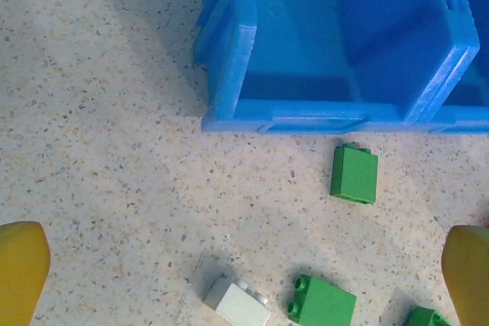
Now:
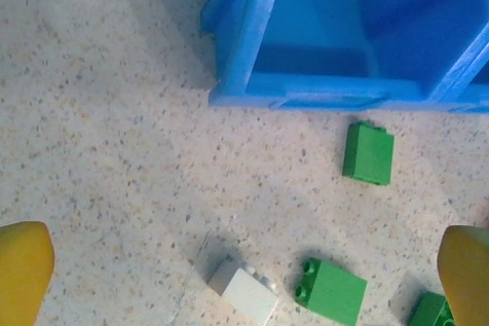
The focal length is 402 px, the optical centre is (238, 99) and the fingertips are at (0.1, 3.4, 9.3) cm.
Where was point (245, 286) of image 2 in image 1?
[238, 300]
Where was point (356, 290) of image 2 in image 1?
[347, 305]
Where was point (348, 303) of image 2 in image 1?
[339, 319]
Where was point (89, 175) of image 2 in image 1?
[91, 198]
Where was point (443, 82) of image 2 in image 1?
[417, 104]
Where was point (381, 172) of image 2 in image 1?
[367, 191]
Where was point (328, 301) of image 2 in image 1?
[319, 317]
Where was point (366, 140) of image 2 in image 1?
[351, 161]
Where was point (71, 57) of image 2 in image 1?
[74, 89]
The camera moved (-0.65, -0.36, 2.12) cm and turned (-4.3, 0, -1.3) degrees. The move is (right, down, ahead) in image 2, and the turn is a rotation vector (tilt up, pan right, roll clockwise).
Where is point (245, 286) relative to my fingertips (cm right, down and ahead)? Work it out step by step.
Same point in image 1: (238, 300)
Lens distortion: small
With the camera's turn undone = (238, 300) rotated by (4.3, 0, 1.3) degrees = (234, 264)
Shift in y = 264 - 286 = -22 px
Pixels from centre = 264 - 99 = 165 px
Depth = (focal length * move down - pixels from centre * move ahead) / shift = (402 * (-0.36) - 165 * 2.12) / (-22) = (-144.72 - 349.8) / (-22) = -494.52 / (-22) = 22.5 cm
Right of the camera = (x - centre x) * depth / focal length = (245 - 238) * 22.5 / 402 = 0.4 cm
Down from the camera = (y - centre y) * depth / focal length = (286 - 99) * 22.5 / 402 = 10.5 cm
From the fingertips = (right, down, depth) - fingertips = (0.4, 10.5, 22.5) - (0.1, 3.4, 9.3) = (0.3, 7.1, 13.2) cm
Would the fingertips close on that exact spot? no
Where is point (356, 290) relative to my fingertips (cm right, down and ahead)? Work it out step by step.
Same point in image 1: (347, 305)
Lens distortion: small
With the camera's turn undone = (347, 305) rotated by (4.3, 0, 1.3) degrees = (339, 271)
Shift in y = 271 - 290 = -19 px
Pixels from centre = 271 - 99 = 172 px
Depth = (focal length * move down - pixels from centre * move ahead) / shift = (402 * (-0.36) - 172 * 2.12) / (-19) = (-144.72 - 364.64) / (-19) = -509.36 / (-19) = 26.8 cm
Right of the camera ~ 8.0 cm
Down from the camera ~ 12.9 cm
From the fingertips = (right, down, depth) - fingertips = (8.0, 12.9, 26.8) - (0.1, 3.4, 9.3) = (7.9, 9.5, 17.5) cm
Would the fingertips close on that exact spot? no
